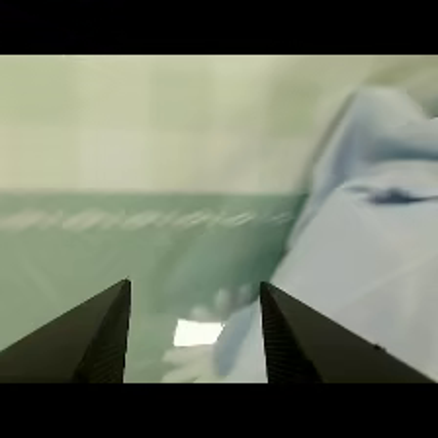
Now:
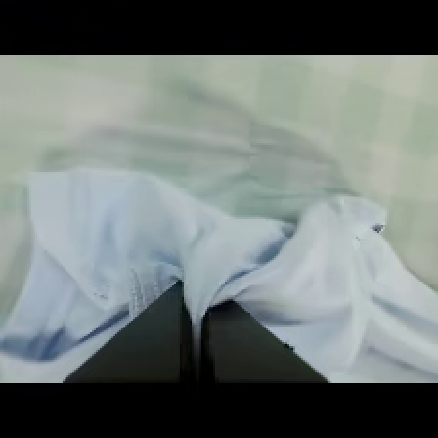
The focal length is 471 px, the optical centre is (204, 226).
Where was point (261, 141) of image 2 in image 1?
out of view
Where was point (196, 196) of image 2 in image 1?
out of view
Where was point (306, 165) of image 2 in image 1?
out of view
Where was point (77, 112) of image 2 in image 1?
out of view
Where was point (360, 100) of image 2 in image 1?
out of view
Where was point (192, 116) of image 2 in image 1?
out of view
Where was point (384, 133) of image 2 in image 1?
out of view
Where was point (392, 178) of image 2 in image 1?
out of view
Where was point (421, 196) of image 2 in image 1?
out of view
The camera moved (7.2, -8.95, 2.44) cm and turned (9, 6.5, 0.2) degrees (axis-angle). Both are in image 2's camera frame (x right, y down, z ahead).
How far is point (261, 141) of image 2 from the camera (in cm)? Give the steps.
Same point in image 1: out of view, so can't triangulate
Depth ≈ 31.2 cm
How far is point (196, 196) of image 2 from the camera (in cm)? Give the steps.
Same point in image 1: out of view, so can't triangulate
Depth ≈ 29.8 cm
